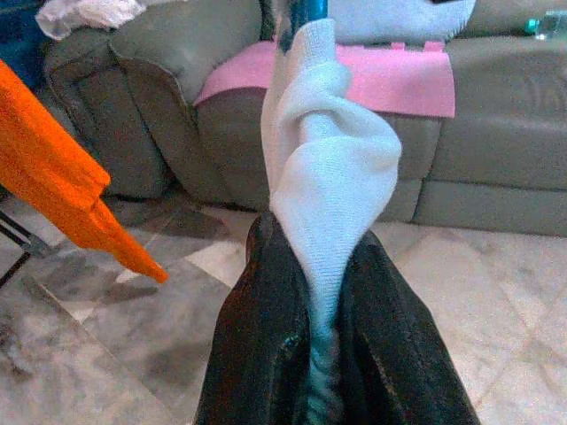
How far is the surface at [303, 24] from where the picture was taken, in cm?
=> roughly 10.4cm
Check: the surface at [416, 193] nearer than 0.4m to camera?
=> no
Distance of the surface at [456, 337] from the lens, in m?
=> roughly 0.799m
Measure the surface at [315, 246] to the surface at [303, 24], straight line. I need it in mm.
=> roughly 71mm
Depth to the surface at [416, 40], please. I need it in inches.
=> roughly 38.8in
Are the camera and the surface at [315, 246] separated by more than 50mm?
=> yes
